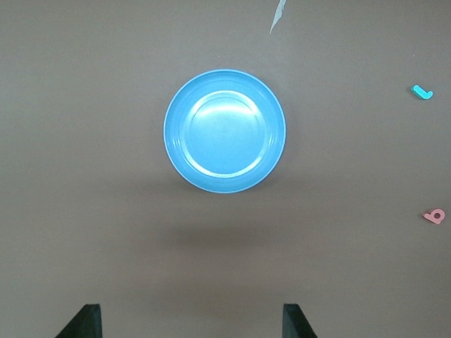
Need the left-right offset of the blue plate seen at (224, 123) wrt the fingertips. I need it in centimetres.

Right: 3.0 centimetres.

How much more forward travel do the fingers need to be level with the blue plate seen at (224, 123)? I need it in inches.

14.3 inches.

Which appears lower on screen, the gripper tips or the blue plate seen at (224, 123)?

The gripper tips.

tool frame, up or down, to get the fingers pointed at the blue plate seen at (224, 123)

Up.

